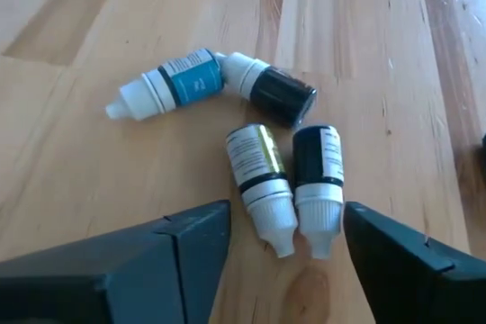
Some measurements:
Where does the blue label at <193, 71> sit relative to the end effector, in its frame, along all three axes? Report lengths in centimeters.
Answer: Left by 4.0 cm / up by 4.9 cm / forward by 3.0 cm.
